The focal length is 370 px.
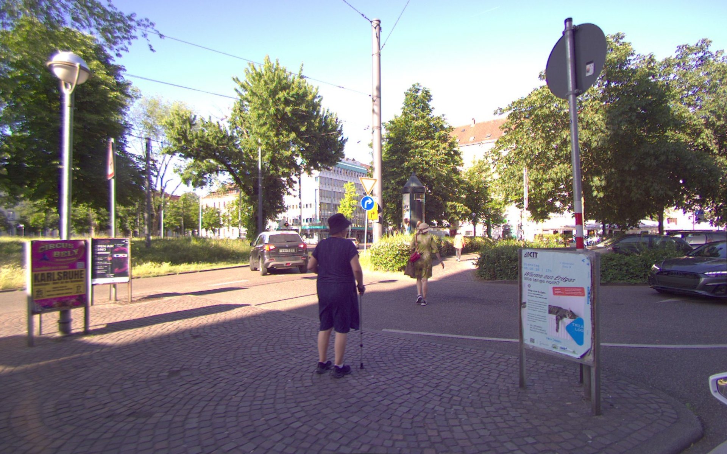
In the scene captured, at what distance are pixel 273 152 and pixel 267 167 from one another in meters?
2.66

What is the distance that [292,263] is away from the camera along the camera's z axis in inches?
530

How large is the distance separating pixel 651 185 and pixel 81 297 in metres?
17.2

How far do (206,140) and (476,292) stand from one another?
1337 inches

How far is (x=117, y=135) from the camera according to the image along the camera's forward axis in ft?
83.3

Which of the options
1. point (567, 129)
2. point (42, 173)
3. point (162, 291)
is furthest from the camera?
point (42, 173)

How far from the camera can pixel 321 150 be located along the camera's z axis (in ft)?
142

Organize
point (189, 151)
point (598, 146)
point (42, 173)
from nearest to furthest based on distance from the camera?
point (598, 146) < point (42, 173) < point (189, 151)

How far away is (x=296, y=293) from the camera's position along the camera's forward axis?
8.54m

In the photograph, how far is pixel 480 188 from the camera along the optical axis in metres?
44.1

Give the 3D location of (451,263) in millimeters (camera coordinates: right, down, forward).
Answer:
(3468, 1305, 15134)

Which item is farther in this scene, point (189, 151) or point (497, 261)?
point (189, 151)

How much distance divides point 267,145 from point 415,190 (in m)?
18.8

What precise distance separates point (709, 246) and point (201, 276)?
50.2 ft

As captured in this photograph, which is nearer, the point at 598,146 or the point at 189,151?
the point at 598,146

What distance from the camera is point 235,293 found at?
870 centimetres

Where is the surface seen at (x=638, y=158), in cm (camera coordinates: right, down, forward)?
(1042, -262, 1428)

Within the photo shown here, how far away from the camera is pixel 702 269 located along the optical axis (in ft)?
27.3

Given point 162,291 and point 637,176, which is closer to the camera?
point 162,291

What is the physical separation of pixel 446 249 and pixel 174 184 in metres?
47.1

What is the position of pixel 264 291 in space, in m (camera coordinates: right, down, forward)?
(-2.43, 1.41, 8.88)

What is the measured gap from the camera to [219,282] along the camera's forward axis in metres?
10.6

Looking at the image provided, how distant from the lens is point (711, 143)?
18634 mm
